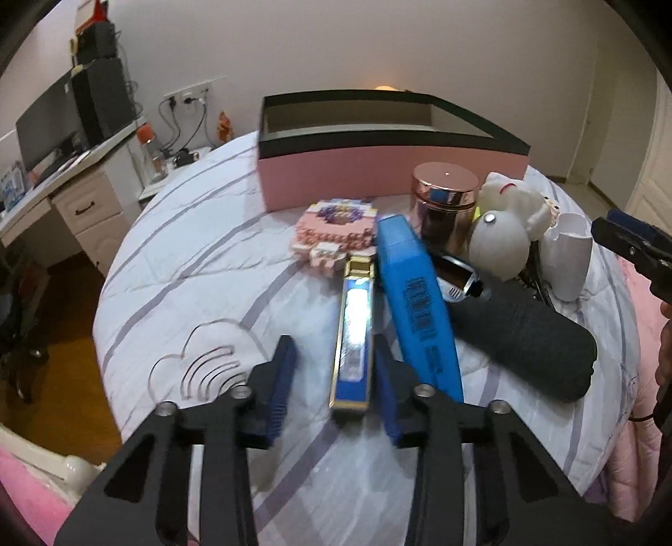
**Question:** In this picture, how far from the camera is the striped bedspread at column 189, row 261? Answer in a sentence.
**Answer:** The estimated depth of the striped bedspread at column 189, row 261 from the camera is 16.1 centimeters.

**Question:** Grasp planning: width of the slim long box at column 354, row 332? Answer in a sentence.
**Answer:** The estimated width of the slim long box at column 354, row 332 is 1.5 centimeters.

**Question:** Say the depth of the blue case at column 414, row 303. Answer in a sentence.
**Answer:** Seen from the camera, the blue case at column 414, row 303 lies at a depth of 11.1 centimeters.

